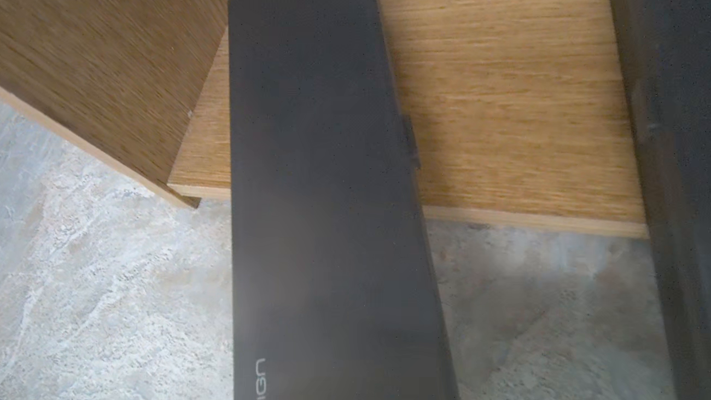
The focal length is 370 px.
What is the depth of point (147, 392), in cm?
18.3
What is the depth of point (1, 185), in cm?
26.2
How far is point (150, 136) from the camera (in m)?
0.18
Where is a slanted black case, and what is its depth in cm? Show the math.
Position in the image: (327, 201)
Edges: (232, 228), (418, 199)
Apparent size = sqrt((418 - 232)**2 + (228 - 199)**2) = 188 px
Real size ~ 7.1 cm
Distance from the camera = focal length * real size / apparent size = 370 * 7.1 / 188 = 14.0 cm
